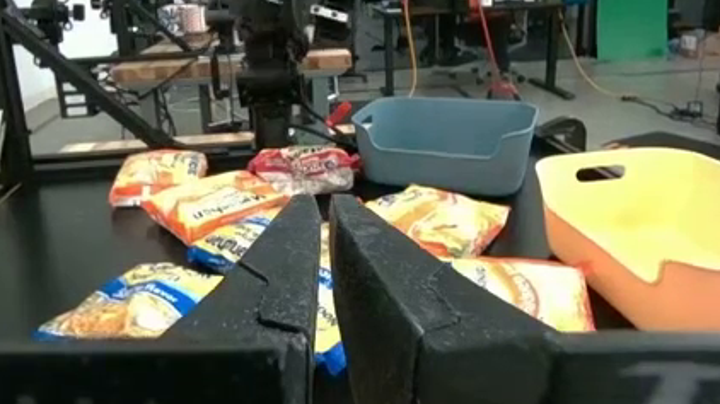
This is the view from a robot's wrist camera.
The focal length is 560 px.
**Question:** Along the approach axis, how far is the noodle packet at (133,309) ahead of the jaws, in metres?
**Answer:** 0.192 meters.

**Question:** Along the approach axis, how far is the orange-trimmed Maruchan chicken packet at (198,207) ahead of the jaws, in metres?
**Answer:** 0.373 meters.

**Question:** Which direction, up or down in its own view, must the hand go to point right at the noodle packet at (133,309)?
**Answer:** Down.

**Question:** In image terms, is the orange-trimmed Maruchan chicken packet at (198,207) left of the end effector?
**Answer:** Yes.

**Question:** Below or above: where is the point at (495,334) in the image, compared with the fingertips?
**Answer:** Below.

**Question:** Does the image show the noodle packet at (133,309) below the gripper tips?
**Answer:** Yes.

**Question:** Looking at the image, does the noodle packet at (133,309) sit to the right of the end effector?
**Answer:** No.

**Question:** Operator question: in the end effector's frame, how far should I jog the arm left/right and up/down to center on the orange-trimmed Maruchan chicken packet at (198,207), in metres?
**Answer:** Left 0.089 meters; down 0.200 meters.

